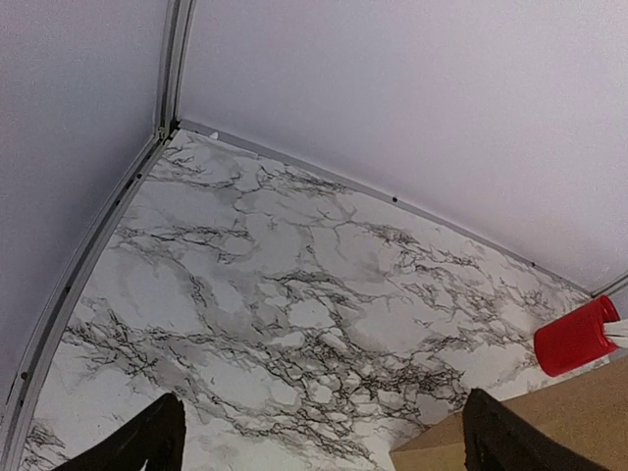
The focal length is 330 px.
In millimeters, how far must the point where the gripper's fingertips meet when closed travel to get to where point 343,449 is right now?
284

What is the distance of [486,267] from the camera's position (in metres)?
0.583

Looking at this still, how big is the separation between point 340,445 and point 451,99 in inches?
19.22

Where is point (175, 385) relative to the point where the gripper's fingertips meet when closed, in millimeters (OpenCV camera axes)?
(-148, 92, 200)

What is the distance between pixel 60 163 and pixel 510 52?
0.583m

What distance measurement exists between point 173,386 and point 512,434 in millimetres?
318

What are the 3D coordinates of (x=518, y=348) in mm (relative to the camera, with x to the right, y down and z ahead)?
(355, 191, 500)

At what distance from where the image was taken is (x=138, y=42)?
32.7cm

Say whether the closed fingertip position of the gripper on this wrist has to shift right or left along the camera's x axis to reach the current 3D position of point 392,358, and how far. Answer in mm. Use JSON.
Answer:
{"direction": "right", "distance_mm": 93}

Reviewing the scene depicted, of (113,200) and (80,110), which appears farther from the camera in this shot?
(113,200)

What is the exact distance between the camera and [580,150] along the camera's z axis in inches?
17.68

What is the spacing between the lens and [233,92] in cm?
47.8

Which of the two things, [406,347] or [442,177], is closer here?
[406,347]

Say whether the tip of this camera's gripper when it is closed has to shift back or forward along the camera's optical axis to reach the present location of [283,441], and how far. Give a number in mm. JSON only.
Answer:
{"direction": "forward", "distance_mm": 208}

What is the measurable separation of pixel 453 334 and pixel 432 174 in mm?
276

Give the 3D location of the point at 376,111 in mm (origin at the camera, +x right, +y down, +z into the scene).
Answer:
(87, -201, 479)

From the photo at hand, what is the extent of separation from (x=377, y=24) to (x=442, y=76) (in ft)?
0.393

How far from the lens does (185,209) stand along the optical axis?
41.2 centimetres

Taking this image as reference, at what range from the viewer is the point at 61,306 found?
318 millimetres

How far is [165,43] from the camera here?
0.390 m

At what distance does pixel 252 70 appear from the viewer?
1.464ft

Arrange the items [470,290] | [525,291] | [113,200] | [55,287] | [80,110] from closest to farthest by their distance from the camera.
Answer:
1. [80,110]
2. [55,287]
3. [113,200]
4. [470,290]
5. [525,291]

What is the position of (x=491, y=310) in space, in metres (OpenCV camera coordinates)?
(0.301, 0.121, 0.523)

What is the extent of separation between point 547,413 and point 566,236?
57.7 cm

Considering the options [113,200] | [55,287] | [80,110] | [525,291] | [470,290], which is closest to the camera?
[80,110]

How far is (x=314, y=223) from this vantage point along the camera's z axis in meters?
0.481
